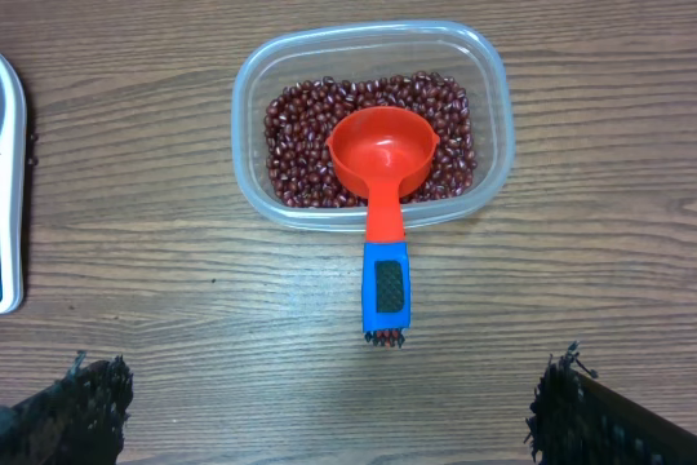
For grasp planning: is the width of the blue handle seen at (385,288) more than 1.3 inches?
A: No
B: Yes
A

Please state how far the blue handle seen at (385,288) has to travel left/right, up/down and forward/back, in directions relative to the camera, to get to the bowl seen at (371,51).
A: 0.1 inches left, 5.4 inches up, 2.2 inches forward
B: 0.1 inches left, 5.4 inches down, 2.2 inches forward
A

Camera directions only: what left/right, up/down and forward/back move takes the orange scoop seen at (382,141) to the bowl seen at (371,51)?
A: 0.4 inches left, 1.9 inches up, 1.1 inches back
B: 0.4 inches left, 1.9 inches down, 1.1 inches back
A

